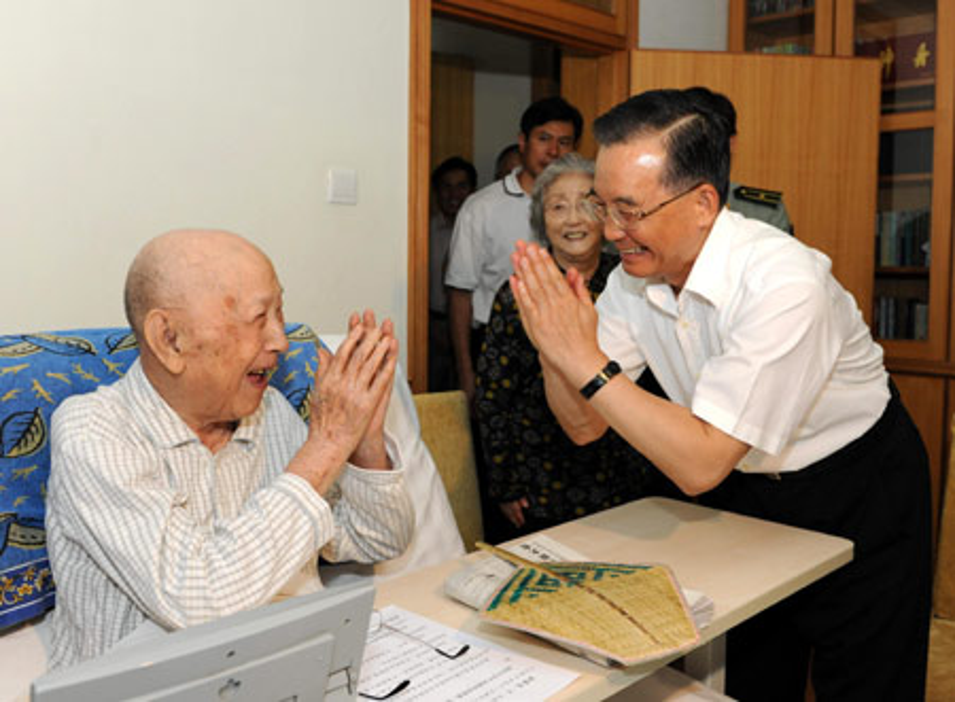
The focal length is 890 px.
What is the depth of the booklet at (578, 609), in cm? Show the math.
Edges: (448, 576), (697, 641)
Actual size ≈ 32.0 cm
Size in the image = √((697 − 448)² + (641 − 576)²) = 257 px
Depth = focal length × actual size / size in the image = 890 × 32.0 / 257 = 110.8 cm
